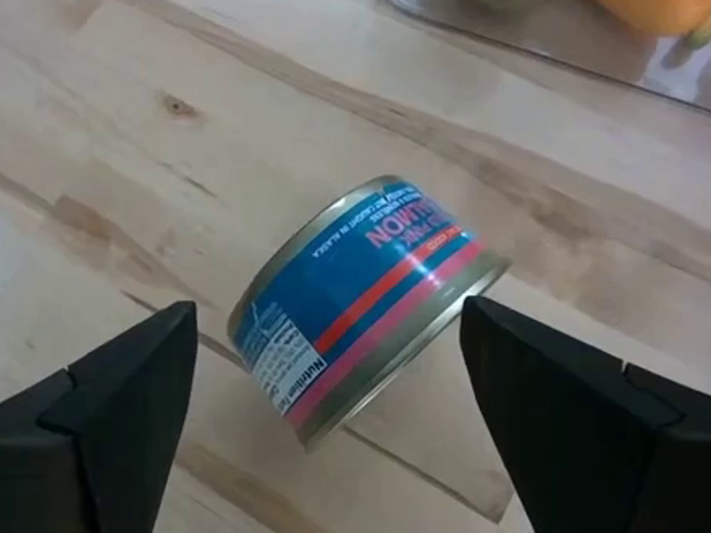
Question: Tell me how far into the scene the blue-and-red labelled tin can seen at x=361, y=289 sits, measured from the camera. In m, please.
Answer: 0.13 metres

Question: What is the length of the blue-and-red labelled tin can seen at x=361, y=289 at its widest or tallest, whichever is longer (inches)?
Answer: 3 inches

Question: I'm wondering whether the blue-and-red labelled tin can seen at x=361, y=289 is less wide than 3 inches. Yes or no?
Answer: yes

